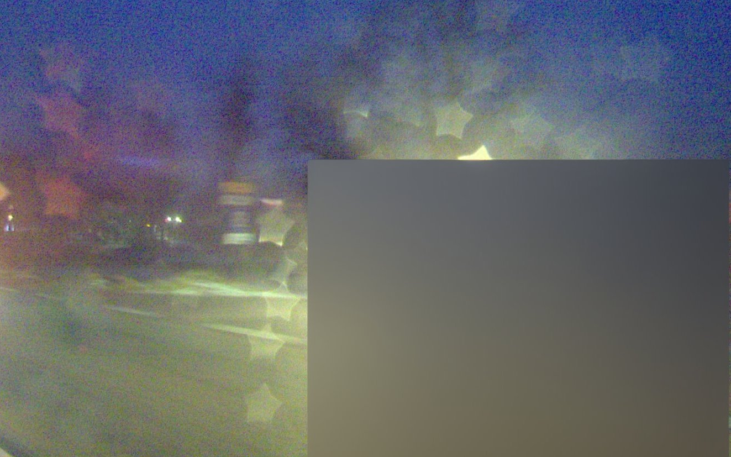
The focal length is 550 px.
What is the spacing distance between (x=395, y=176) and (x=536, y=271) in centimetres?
1405

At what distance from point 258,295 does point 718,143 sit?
19.2 m

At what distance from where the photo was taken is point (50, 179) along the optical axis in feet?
93.2

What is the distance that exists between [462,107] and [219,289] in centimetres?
2147

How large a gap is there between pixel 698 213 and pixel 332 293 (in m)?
16.9

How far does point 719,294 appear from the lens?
20.2m

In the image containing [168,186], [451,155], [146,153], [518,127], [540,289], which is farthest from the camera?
[518,127]

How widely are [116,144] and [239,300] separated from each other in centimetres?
1693

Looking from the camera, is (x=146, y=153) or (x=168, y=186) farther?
(x=168, y=186)

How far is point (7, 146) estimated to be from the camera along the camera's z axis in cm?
2930

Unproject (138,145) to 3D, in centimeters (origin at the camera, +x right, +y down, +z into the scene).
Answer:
(-946, -337, 2215)

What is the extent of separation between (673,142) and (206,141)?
1869 cm

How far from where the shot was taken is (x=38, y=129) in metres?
28.0

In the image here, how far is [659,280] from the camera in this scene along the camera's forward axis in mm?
25351

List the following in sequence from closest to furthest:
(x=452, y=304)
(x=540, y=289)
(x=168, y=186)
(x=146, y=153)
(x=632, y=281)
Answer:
(x=452, y=304)
(x=540, y=289)
(x=146, y=153)
(x=168, y=186)
(x=632, y=281)

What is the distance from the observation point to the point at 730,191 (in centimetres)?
2201

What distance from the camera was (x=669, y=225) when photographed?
2309 centimetres

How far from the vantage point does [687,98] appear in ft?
73.5

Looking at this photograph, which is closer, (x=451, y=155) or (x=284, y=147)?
(x=284, y=147)

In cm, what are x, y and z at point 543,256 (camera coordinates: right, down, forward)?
(323, 49, 1044)

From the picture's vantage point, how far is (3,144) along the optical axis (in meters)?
29.3

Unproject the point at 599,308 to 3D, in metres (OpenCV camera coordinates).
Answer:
(5.47, 1.82, 13.58)

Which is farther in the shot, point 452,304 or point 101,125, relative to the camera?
point 101,125
